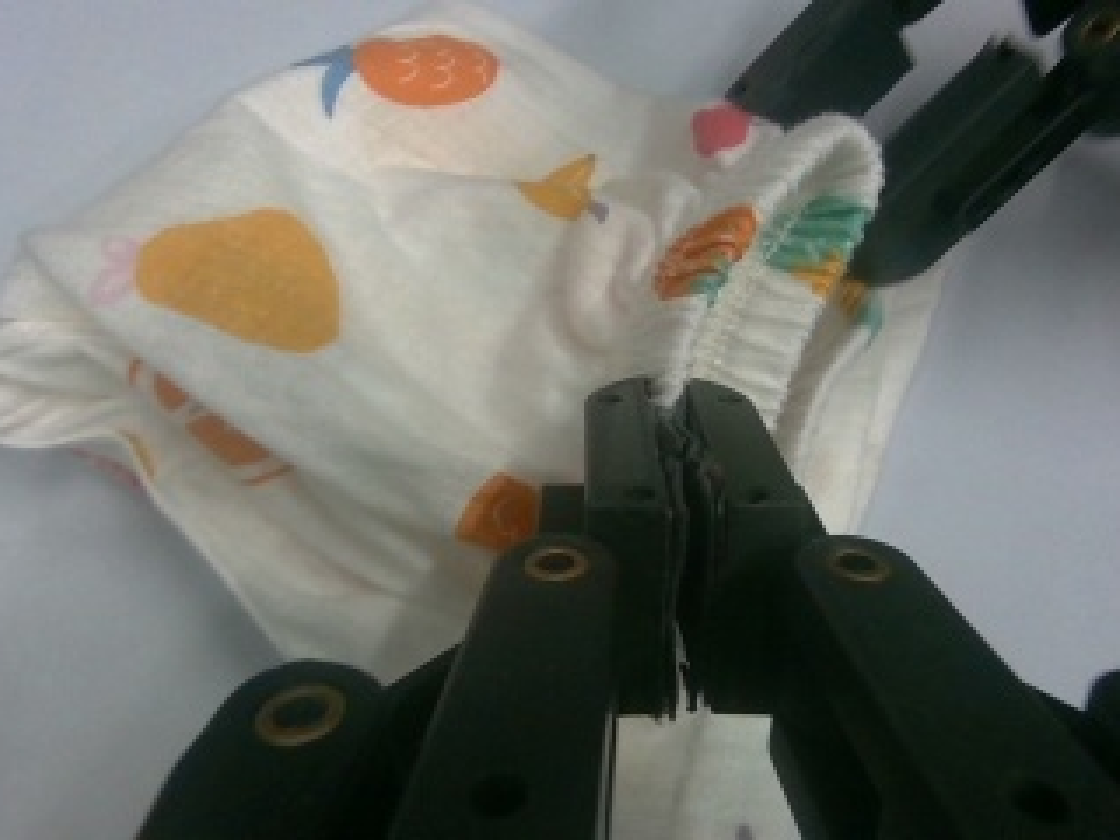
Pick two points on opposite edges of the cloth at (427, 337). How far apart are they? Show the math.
Actual span ≈ 11.4 cm
Endpoints: (86, 452), (879, 186)
Apparent span = sqrt((879 - 86)^2 + (452 - 186)^2) = 836 px
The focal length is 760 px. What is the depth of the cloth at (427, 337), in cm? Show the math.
Distance from the camera = focal length * actual span / apparent span = 760 * 11.4 / 836 = 10.4 cm
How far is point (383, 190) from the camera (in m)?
0.134
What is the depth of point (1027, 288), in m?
0.188
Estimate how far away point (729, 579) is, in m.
0.076
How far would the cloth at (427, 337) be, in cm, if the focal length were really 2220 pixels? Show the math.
Distance from the camera = focal length * actual span / apparent span = 2220 * 11.4 / 836 = 30.3 cm
